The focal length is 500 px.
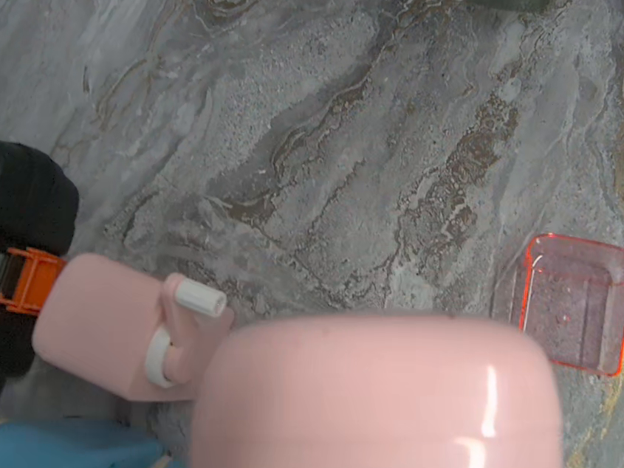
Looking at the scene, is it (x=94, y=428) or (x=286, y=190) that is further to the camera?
(x=286, y=190)

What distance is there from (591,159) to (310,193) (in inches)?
6.90

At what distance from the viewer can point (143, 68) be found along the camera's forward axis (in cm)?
39.2

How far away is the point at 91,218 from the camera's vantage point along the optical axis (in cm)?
36.7

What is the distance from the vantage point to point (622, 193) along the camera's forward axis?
0.269 metres

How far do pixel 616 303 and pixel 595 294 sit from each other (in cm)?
1.2

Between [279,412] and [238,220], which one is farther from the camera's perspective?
[238,220]

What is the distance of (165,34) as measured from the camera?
395mm

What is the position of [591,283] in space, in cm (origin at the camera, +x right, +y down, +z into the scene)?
(15.9, 2.6, 26.1)

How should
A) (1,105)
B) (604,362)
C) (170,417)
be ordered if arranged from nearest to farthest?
(604,362), (170,417), (1,105)

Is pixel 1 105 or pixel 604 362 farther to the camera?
pixel 1 105

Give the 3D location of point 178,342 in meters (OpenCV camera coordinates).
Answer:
(-0.061, 0.048, 0.243)

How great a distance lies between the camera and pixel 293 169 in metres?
0.334

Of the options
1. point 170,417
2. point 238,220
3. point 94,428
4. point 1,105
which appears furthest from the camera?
point 1,105

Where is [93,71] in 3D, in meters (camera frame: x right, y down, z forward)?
(-0.160, -0.114, 0.404)

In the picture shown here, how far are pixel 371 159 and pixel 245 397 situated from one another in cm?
26.3

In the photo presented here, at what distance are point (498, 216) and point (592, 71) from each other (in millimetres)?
109

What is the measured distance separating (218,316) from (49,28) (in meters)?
0.321

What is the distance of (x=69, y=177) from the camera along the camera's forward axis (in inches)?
15.04

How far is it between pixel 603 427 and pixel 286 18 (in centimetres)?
32.3

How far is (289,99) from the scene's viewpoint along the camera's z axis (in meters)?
0.350

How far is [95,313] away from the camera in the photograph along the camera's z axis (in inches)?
9.98

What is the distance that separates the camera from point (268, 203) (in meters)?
0.332
